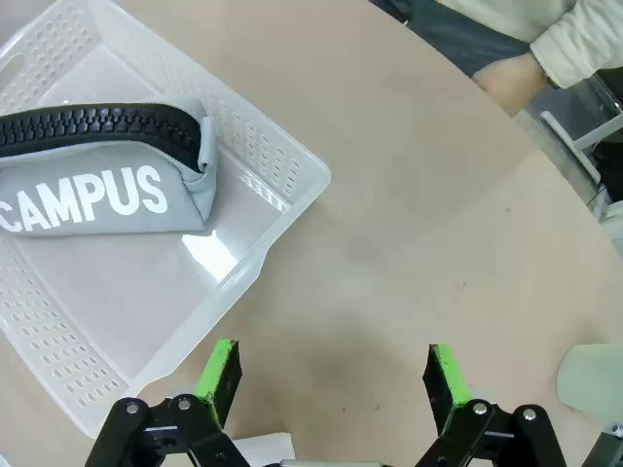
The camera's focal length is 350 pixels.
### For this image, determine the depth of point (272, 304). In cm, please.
25.3 cm

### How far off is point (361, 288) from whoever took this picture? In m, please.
0.263 m

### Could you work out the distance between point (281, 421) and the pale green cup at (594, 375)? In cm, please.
27.4 cm

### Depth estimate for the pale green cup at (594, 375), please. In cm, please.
22.3 cm

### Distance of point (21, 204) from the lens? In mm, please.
197 mm

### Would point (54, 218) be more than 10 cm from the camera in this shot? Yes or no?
Yes

